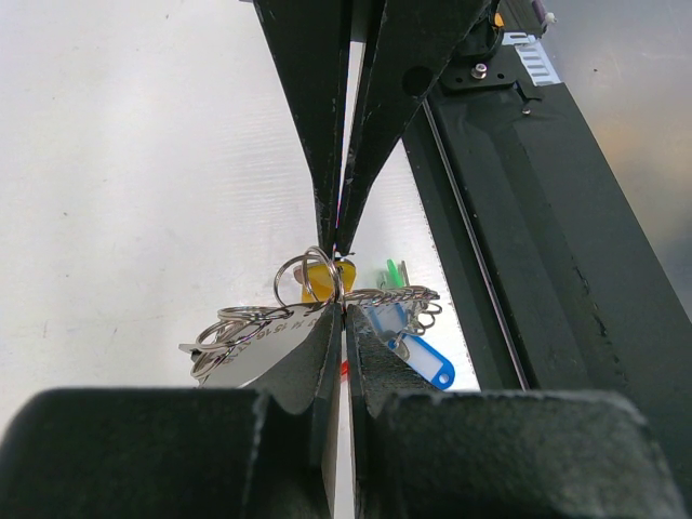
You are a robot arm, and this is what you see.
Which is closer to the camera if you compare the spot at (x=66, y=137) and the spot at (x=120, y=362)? The spot at (x=120, y=362)
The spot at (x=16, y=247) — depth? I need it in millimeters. About 286 mm
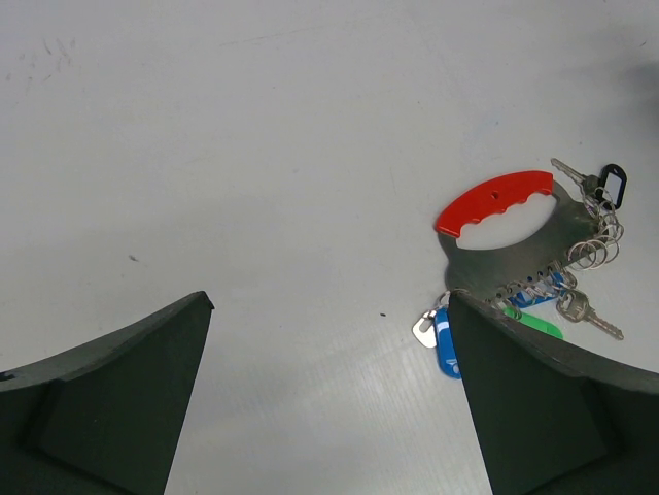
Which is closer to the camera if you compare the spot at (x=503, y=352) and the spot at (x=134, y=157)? The spot at (x=503, y=352)
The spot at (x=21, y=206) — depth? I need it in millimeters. About 281 mm
